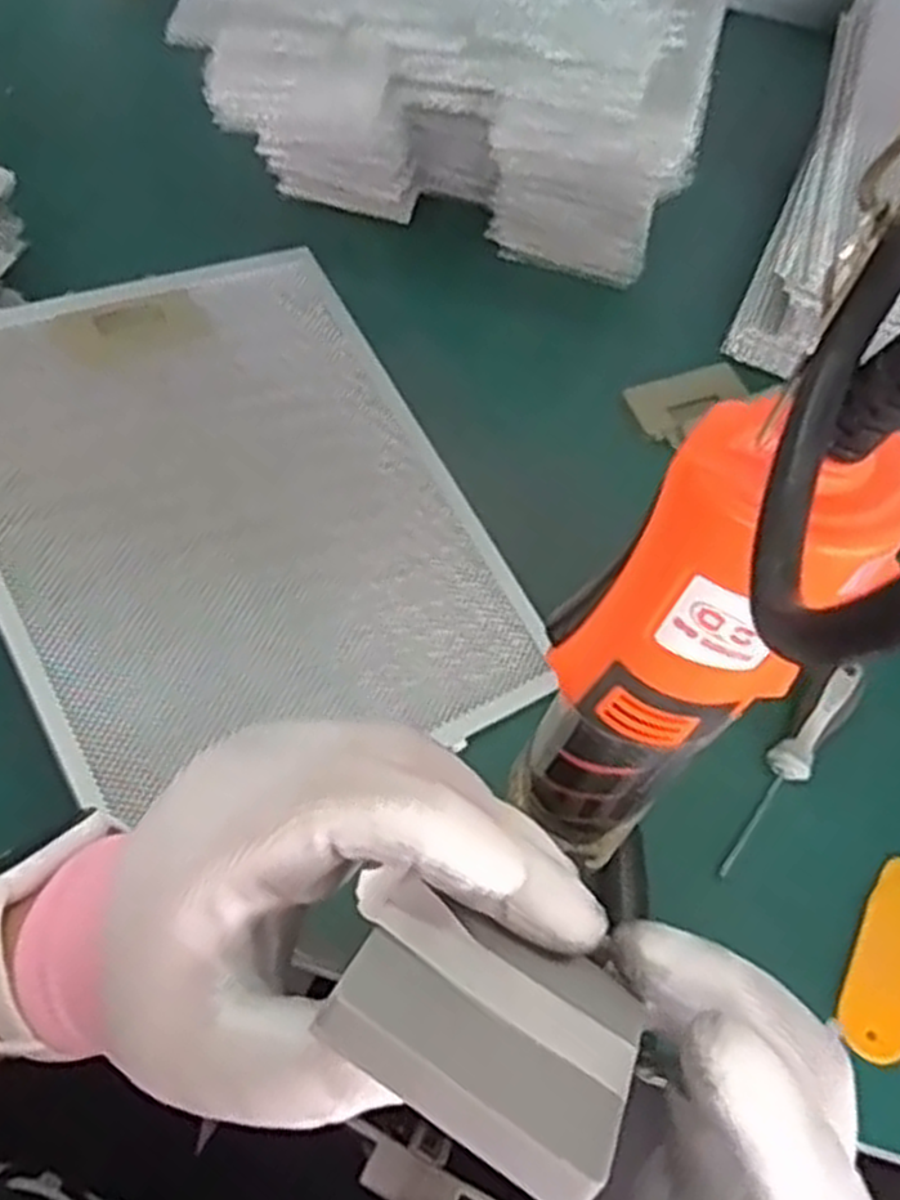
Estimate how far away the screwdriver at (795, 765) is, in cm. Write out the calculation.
Edges: (830, 668), (723, 878)
Actual size across the view ≈ 13.3 cm
Size in the image = √((830 - 723)² + (878 - 668)²) = 236 px
Focal length ≈ 1010 px
Distance = focal length × actual size / size in the image = 1010 × 13.3 / 236 = 56.9 cm
